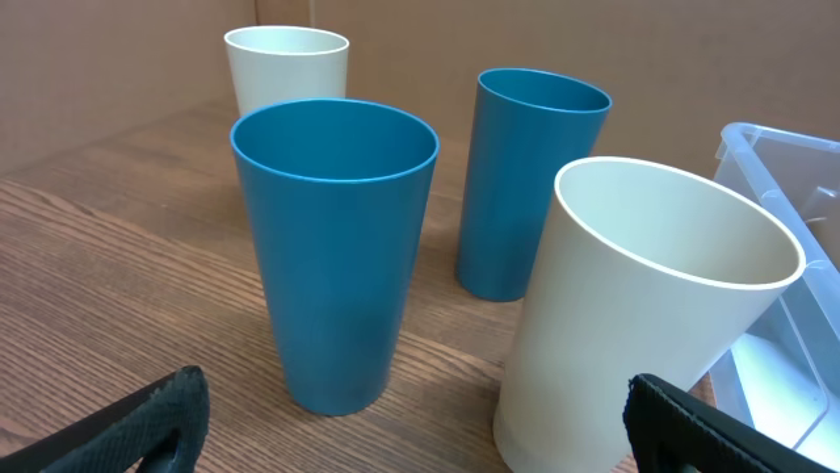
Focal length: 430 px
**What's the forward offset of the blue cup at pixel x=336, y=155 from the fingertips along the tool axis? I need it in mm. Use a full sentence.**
Depth-wise, along the approach, the blue cup at pixel x=336, y=155 lies in front of the fingers by 161 millimeters.

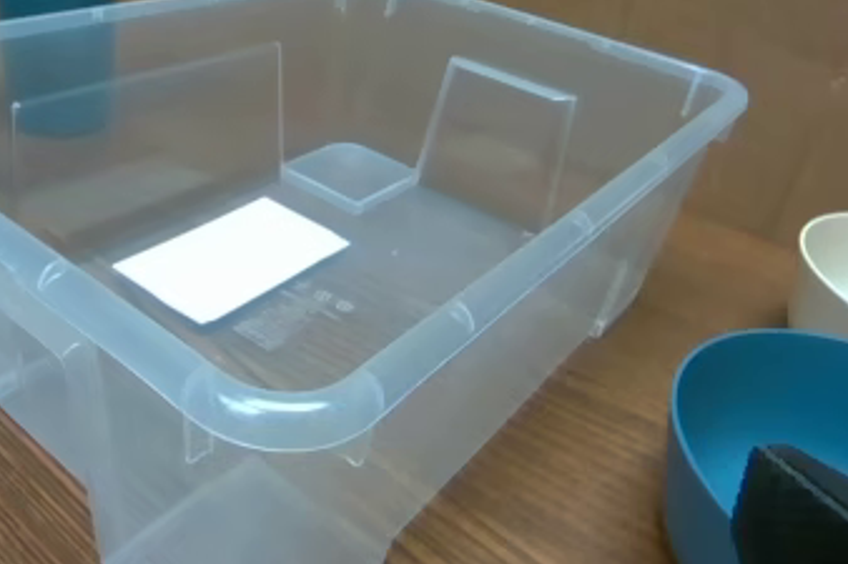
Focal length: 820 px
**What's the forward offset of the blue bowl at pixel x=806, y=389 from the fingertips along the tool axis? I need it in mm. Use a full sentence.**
Depth-wise, along the approach, the blue bowl at pixel x=806, y=389 lies in front of the fingers by 219 millimeters.

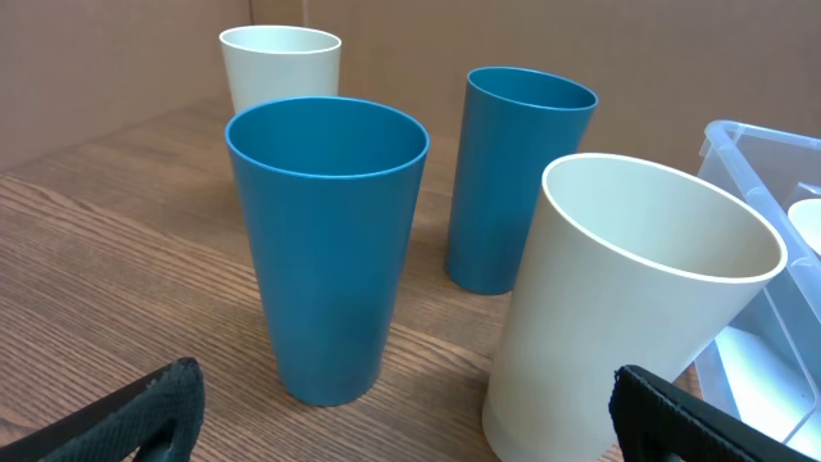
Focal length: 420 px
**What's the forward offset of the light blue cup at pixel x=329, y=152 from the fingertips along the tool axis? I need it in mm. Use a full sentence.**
Depth-wise, along the approach, the light blue cup at pixel x=329, y=152 lies in front of the fingers by 163 millimeters.

